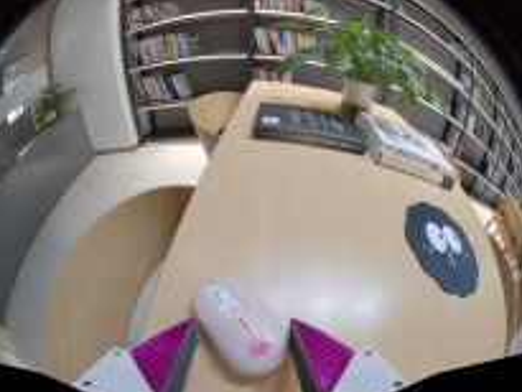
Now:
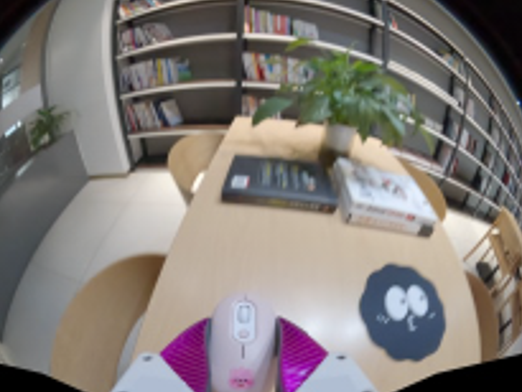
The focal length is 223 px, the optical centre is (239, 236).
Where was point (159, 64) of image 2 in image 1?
[169, 39]
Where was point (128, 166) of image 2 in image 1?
[136, 140]
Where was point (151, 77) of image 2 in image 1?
[161, 51]
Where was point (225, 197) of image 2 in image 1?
[256, 132]
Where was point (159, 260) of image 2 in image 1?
[186, 193]
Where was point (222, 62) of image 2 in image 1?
[233, 37]
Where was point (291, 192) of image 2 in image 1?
[323, 130]
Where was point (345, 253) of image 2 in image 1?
[381, 187]
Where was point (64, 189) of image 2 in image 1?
[71, 165]
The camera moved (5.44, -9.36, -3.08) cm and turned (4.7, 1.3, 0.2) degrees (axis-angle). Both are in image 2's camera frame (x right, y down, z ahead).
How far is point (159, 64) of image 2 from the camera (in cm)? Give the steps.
In image 1: (169, 39)
Lens distortion: too large to triangulate
Estimated depth ≈ 134.8 cm
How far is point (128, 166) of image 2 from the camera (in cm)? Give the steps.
In image 1: (136, 140)
Lens distortion: too large to triangulate
Estimated depth ≈ 202.1 cm
